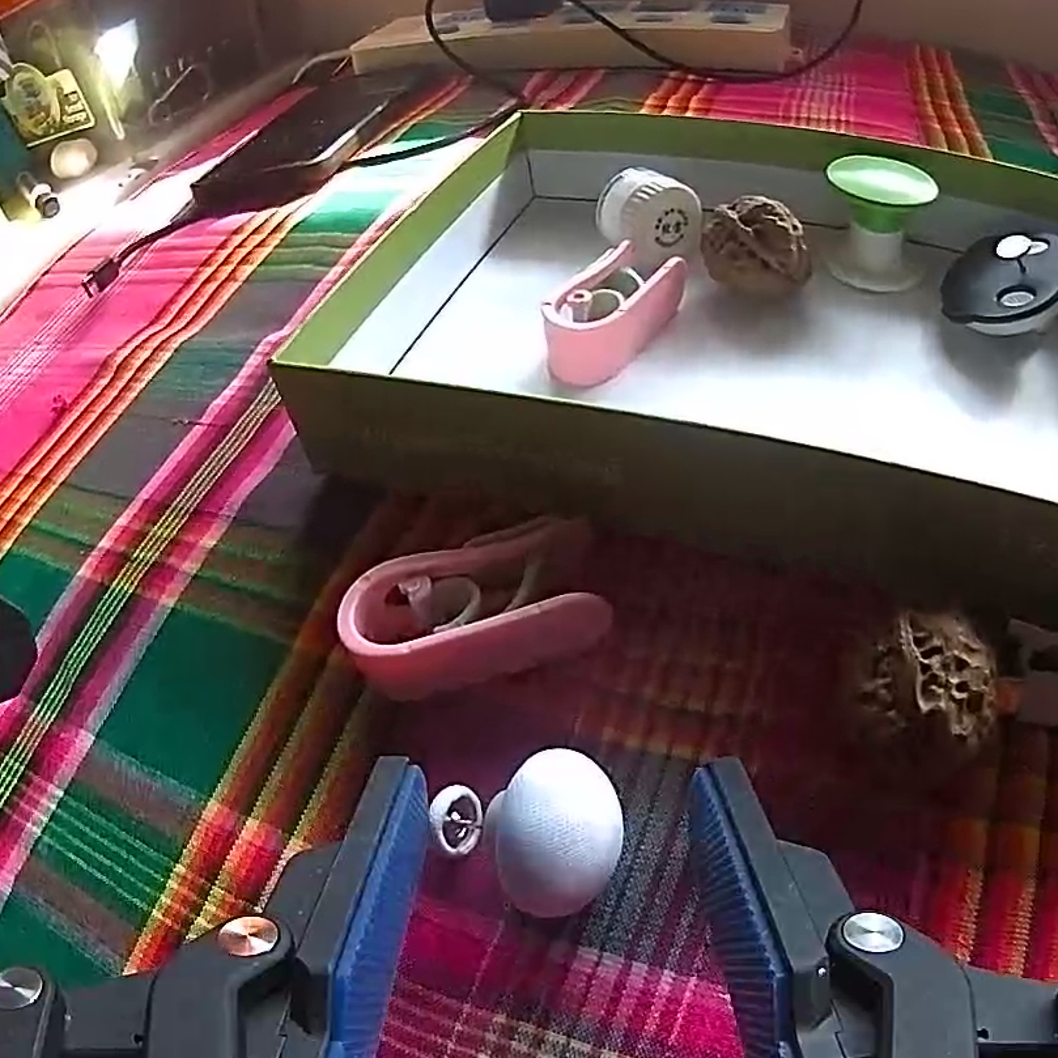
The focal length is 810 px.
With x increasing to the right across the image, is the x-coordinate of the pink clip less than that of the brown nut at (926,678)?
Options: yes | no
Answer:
yes
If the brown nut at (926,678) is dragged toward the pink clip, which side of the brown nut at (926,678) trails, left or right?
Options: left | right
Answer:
right
